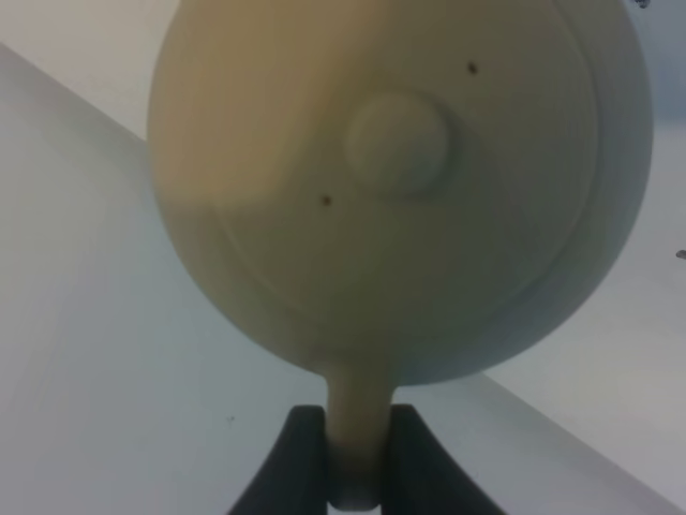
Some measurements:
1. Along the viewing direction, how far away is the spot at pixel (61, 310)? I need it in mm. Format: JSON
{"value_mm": 365}
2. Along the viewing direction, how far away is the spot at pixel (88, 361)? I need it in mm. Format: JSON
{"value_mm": 366}
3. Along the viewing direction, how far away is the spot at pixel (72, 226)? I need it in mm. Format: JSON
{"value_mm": 371}
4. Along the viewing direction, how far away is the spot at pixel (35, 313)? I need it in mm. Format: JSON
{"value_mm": 360}
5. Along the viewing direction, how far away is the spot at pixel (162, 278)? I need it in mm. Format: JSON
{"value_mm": 381}
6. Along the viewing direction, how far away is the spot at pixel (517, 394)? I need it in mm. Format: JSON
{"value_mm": 409}
